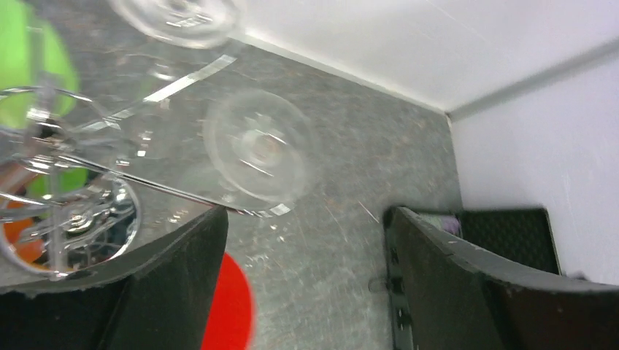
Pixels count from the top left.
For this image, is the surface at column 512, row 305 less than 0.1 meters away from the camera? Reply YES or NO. YES
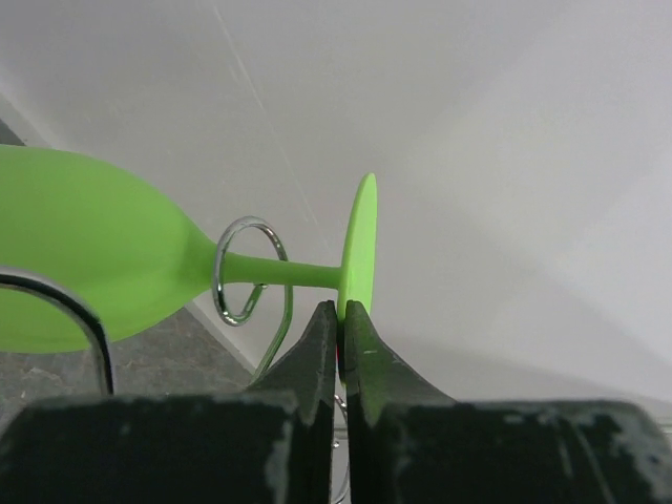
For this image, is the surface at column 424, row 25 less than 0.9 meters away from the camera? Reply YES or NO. YES
